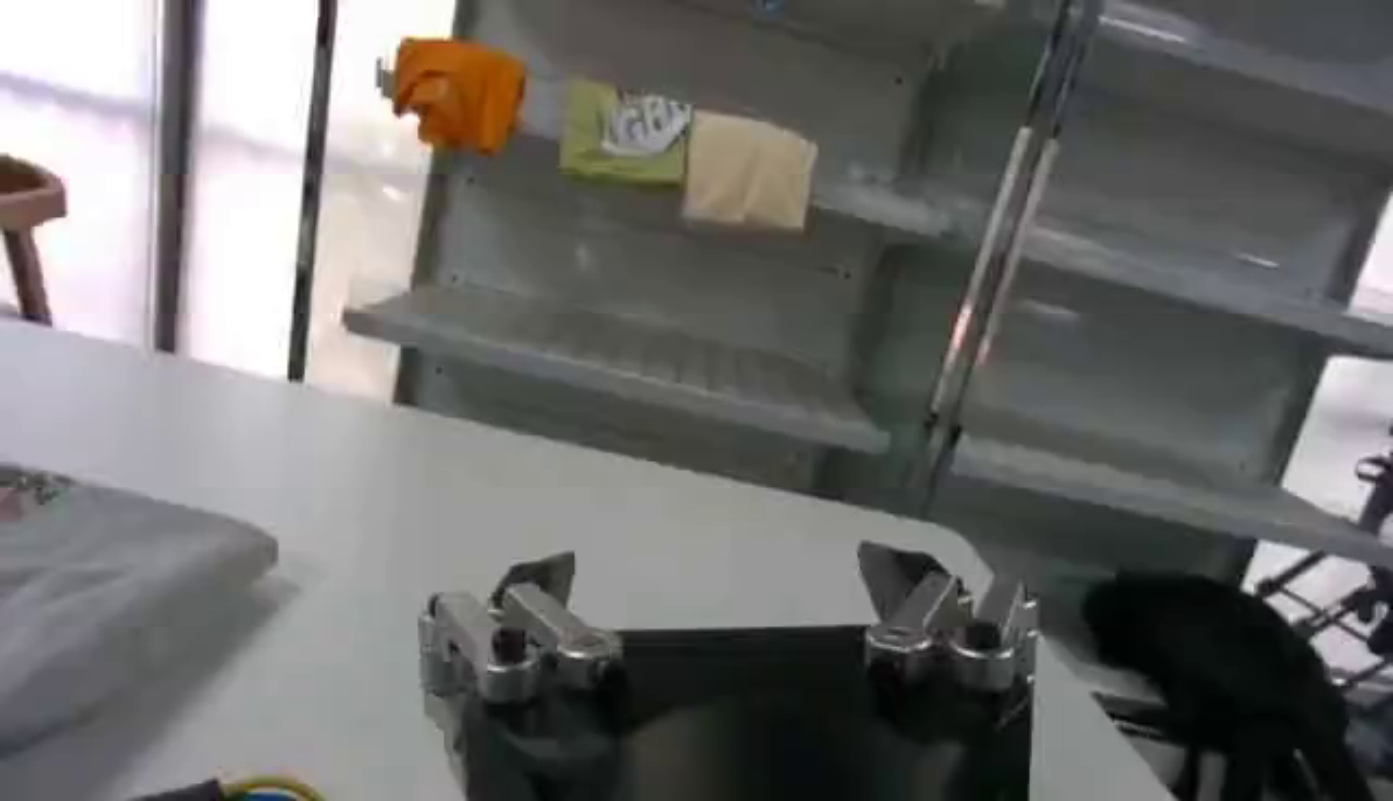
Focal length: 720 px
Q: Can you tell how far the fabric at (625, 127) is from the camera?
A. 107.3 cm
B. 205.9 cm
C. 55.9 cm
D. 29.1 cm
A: A
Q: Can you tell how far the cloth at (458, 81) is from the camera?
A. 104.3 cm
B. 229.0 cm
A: A
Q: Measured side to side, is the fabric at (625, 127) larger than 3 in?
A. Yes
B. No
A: A
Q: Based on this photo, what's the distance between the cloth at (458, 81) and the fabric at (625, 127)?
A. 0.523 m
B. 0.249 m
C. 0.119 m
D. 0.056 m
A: B
